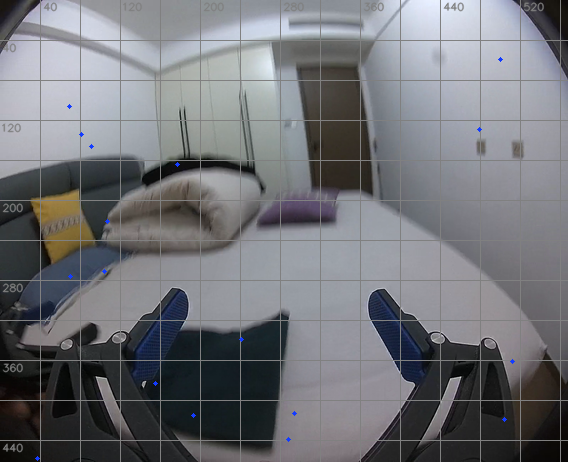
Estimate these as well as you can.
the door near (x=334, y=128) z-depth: 2.49 metres
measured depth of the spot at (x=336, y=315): 0.49 metres
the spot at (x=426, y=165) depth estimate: 1.52 metres
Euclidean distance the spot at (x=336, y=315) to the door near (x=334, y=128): 2.55 metres
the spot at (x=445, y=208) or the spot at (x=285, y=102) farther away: the spot at (x=285, y=102)
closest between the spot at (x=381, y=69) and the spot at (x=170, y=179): the spot at (x=170, y=179)
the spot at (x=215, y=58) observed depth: 1.77 metres
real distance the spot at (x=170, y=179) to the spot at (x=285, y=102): 2.03 metres
